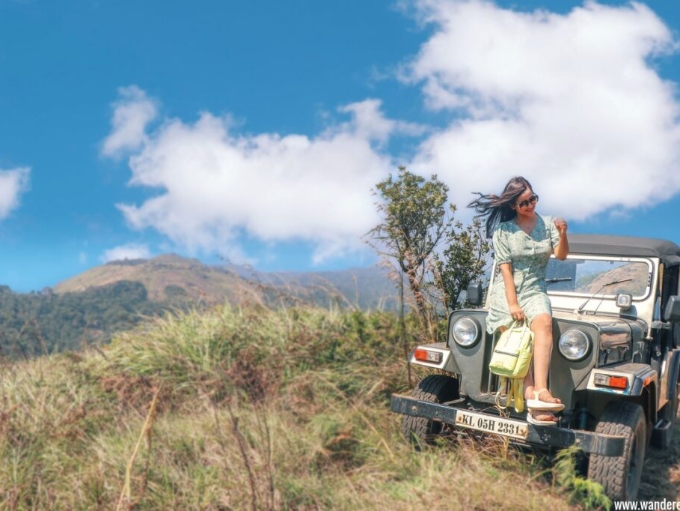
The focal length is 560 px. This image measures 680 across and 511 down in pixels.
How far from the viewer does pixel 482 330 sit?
4247 millimetres

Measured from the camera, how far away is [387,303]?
7535 mm

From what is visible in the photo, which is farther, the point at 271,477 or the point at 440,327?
the point at 440,327

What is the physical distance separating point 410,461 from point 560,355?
1.32 metres

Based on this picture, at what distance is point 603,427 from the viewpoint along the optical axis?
12.0 ft

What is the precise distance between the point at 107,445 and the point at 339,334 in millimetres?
3287

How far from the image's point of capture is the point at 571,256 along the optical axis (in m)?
5.34

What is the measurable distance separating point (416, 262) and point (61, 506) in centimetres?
333

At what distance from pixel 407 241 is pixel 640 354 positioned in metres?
2.23

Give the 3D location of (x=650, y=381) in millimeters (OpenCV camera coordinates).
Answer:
(2197, 887, 3941)

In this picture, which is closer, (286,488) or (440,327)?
(286,488)

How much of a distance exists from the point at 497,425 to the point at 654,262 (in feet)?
8.09

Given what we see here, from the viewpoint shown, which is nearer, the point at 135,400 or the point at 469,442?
the point at 469,442

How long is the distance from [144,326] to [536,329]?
5344mm

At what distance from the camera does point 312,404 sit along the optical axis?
217 inches

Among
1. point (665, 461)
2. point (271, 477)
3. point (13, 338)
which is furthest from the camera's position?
point (13, 338)

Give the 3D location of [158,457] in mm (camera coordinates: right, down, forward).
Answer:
(-1345, 1500, 4222)

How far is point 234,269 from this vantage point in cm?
788

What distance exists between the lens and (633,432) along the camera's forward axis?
3654 millimetres

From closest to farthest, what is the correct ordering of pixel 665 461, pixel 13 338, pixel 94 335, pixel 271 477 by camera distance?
1. pixel 271 477
2. pixel 665 461
3. pixel 13 338
4. pixel 94 335

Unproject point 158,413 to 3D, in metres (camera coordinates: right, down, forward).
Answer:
(-1.76, 1.54, 5.52)

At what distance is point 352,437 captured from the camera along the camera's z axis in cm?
470

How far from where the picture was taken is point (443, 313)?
5.72 m
